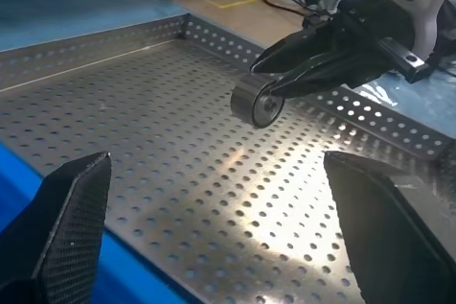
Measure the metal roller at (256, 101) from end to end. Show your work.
Real size ≈ 3.1 cm
Edges: (246, 121), (269, 78)
Size in the image = sqrt((269 - 246)^2 + (121 - 78)^2) = 49 px
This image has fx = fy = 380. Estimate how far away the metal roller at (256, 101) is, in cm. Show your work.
Depth = focal length * real size / size in the image = 380 * 3.1 / 49 = 24.0 cm
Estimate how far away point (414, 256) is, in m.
0.07
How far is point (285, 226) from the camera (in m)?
0.30
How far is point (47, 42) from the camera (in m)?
0.38
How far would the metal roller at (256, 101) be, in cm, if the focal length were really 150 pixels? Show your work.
Depth = focal length * real size / size in the image = 150 * 3.1 / 49 = 9.5 cm
